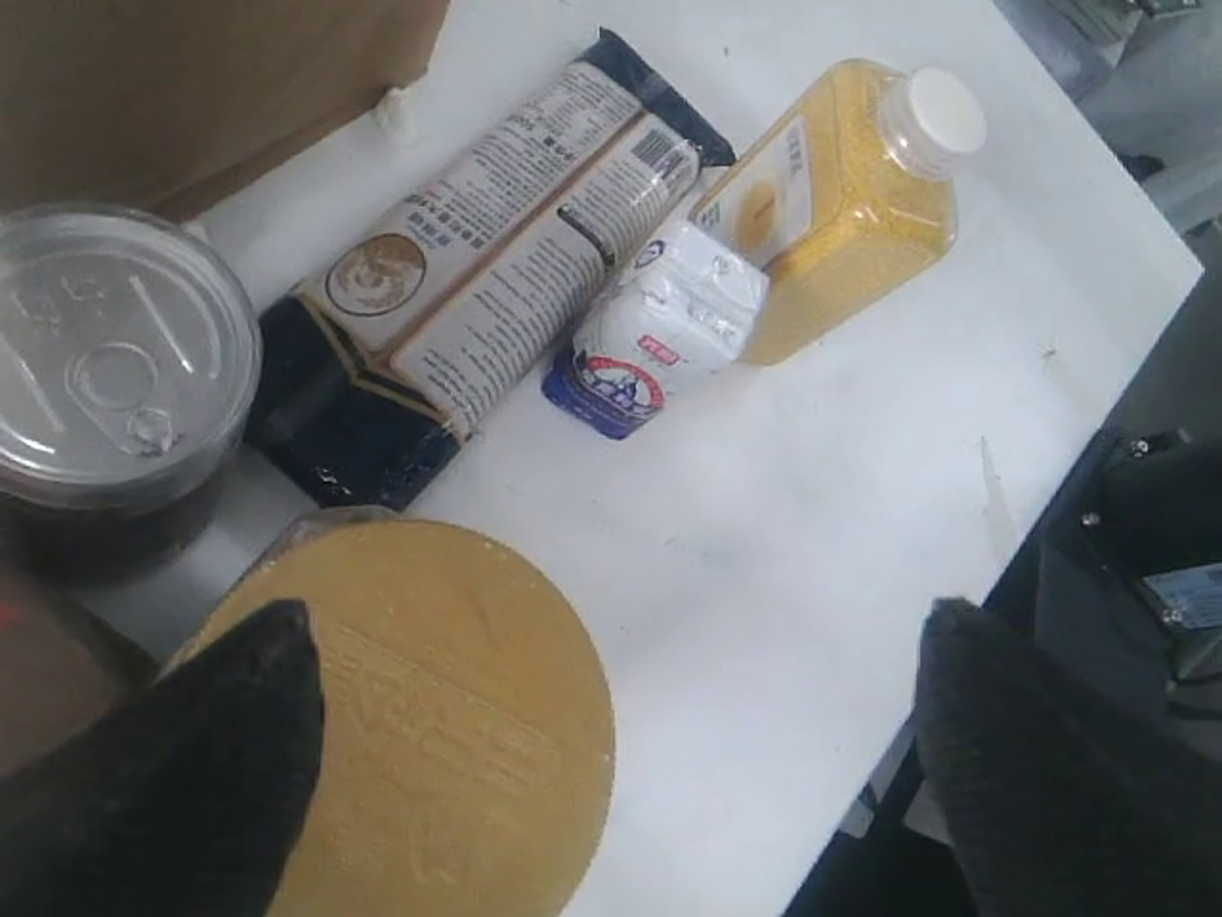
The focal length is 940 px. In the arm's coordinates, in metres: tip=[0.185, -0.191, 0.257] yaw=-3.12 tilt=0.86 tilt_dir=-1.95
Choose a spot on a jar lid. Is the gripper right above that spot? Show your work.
Jar lid: at (438, 707)
Spot straight below the gripper: (437, 730)
Offset right in the picture ≈ 0.000 m
Offset up in the picture ≈ 0.004 m
Picture right, in the arm's axes = (cos(yaw), sin(yaw)) = (cos(-3.12), sin(-3.12)) = (-1.000, -0.022)
Picture up, in the arm's axes = (-sin(yaw), cos(yaw)) = (0.022, -1.000)
Move = offset right × picture right + offset up × picture up = 0.000 × (-1.000, -0.022) + 0.004 × (0.022, -1.000) = (0.000, -0.004) m
Goal = tip + move = (0.185, -0.191) + (0.000, -0.004) = (0.185, -0.195) m
Distance to move = √(0.000² + (-0.004)²) = 0.004 m
Lined up (within 0.02 m)? 0.004 < 0.02, so yes
